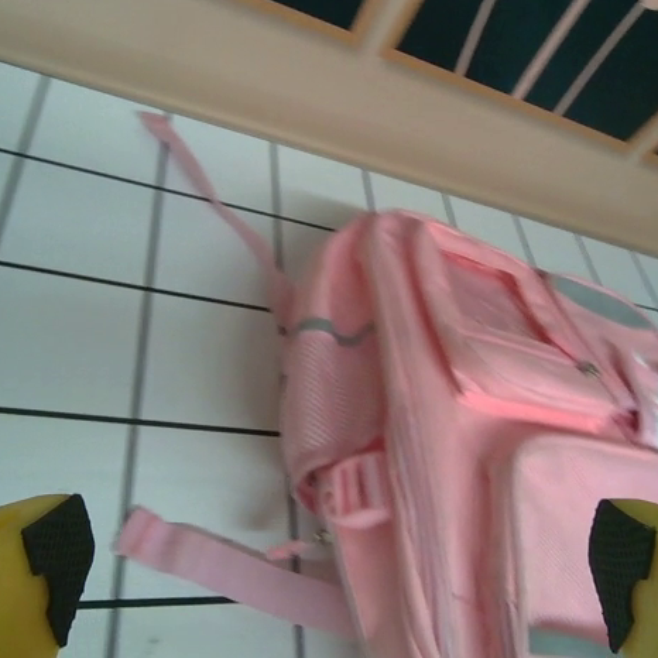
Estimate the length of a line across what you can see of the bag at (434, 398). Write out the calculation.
True size ≈ 27.1 cm
Opposite edges: (340, 633), (495, 248)
Apparent size = √((495 − 340)² + (633 − 248)²) = 415 px
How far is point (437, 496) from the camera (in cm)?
25.1
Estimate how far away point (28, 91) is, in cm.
44.3
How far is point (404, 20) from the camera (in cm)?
48.4
